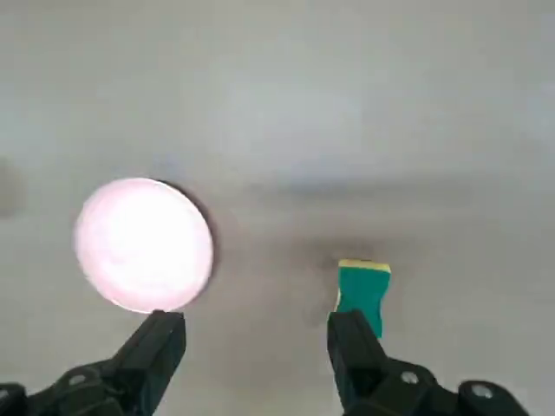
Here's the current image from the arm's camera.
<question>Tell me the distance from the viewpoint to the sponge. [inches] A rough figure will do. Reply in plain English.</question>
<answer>Around 18 inches.</answer>
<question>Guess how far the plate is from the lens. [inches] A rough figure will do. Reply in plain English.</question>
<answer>Its depth is about 19 inches.</answer>
